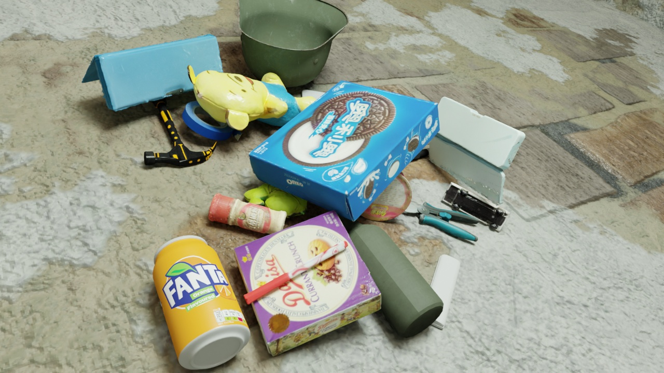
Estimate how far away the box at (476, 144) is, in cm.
83.1
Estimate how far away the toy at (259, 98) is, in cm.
85.2
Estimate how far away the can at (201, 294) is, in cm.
54.7
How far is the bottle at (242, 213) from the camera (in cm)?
68.9
